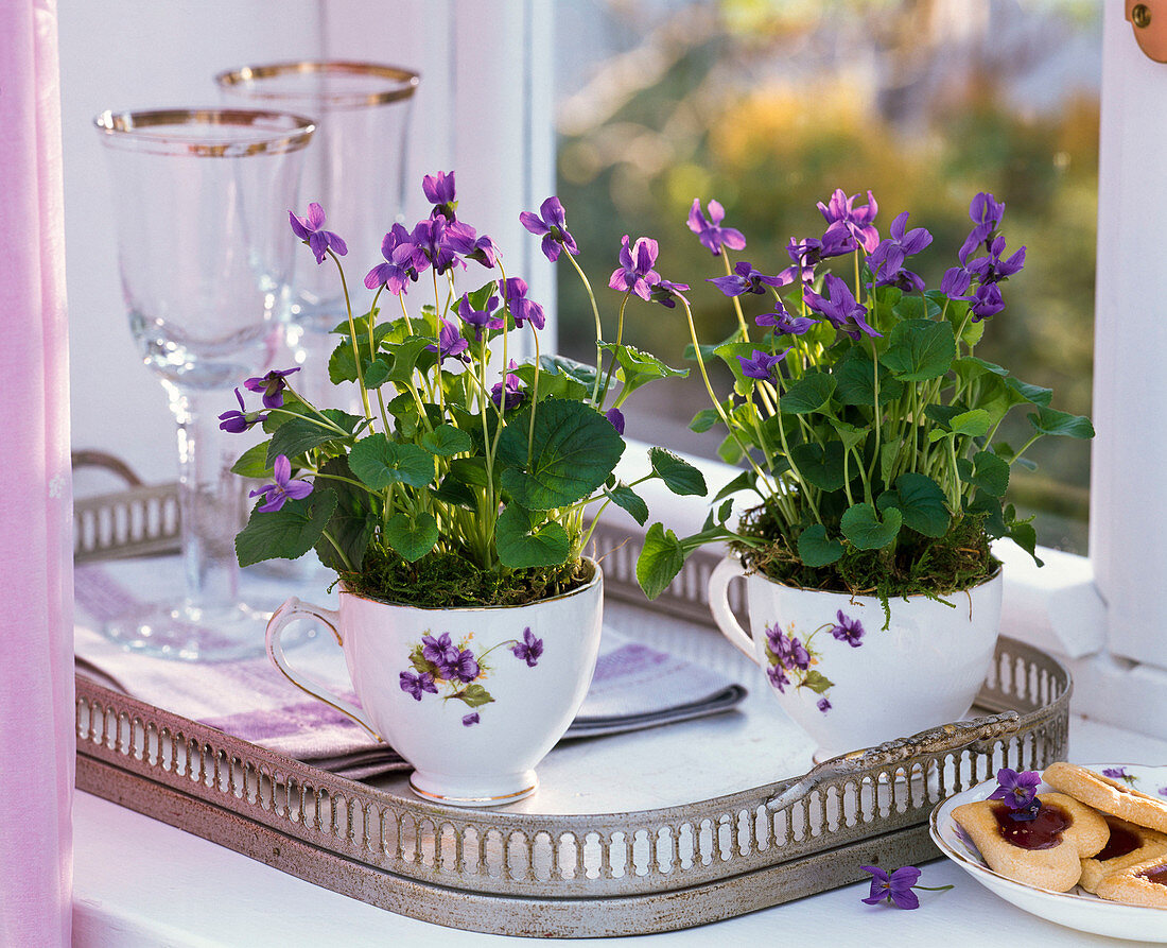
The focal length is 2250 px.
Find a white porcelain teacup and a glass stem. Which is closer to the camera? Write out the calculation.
White porcelain teacup: at (462, 683), depth ≈ 69.8 cm
Glass stem: at (207, 501), depth ≈ 91.1 cm
Depths: 69.8 < 91.1
Answer: white porcelain teacup
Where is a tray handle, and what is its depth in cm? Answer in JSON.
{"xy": [901, 753], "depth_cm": 70.1}
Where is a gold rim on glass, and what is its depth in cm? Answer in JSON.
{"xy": [206, 131], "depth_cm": 92.1}
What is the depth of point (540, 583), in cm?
70.5
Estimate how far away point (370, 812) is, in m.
0.696
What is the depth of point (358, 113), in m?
0.954
